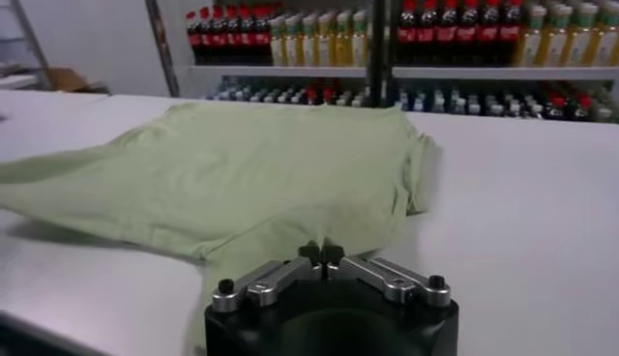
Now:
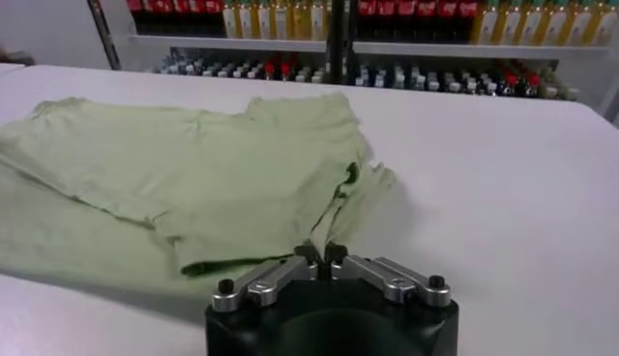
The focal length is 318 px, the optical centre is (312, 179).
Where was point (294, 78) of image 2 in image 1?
[335, 102]
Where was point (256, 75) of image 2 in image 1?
[299, 100]
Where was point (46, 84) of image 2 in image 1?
[126, 111]
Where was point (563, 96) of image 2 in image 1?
[617, 117]
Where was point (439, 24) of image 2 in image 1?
[479, 48]
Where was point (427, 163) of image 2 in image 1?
[458, 182]
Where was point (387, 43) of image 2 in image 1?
[426, 67]
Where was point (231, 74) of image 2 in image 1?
[276, 99]
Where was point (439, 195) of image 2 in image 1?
[467, 212]
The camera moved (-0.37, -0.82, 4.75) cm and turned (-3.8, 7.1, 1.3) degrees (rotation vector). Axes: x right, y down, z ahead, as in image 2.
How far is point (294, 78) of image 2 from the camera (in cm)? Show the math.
Same point in image 1: (335, 102)
Lens distortion: small
With the camera's turn undone = (335, 102) rotated by (3.8, -7.1, -1.3) degrees = (294, 79)
Shift in y = 79 - 78 = 1 px, too small to triangulate
Depth ≈ 139.8 cm
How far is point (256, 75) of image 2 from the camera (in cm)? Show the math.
Same point in image 1: (299, 100)
Lens distortion: small
With the camera's turn undone = (299, 100) rotated by (3.8, -7.1, -1.3) degrees = (256, 77)
Shift in y = 77 - 75 = 2 px, too small to triangulate
Depth ≈ 141.3 cm
